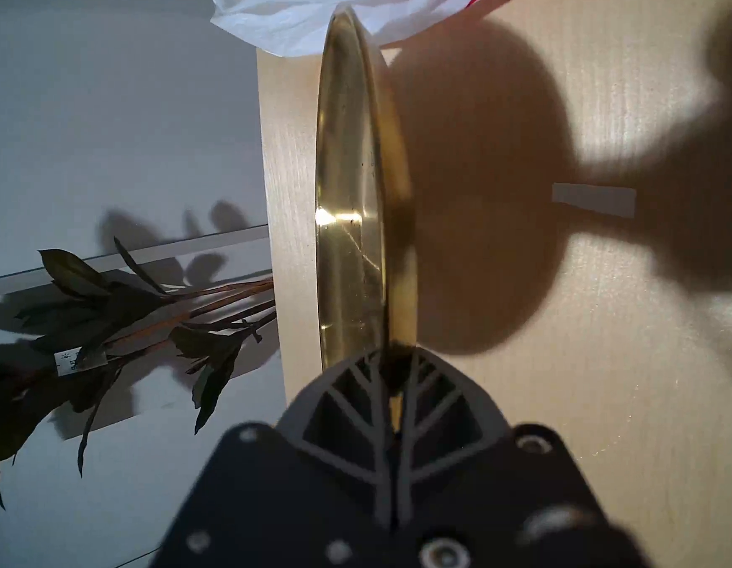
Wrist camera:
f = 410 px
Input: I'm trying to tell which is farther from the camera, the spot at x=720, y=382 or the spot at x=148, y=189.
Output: spot at x=148, y=189
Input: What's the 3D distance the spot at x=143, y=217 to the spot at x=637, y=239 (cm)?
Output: 152.9
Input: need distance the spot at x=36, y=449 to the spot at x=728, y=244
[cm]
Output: 165.0
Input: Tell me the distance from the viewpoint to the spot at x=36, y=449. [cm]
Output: 116.2
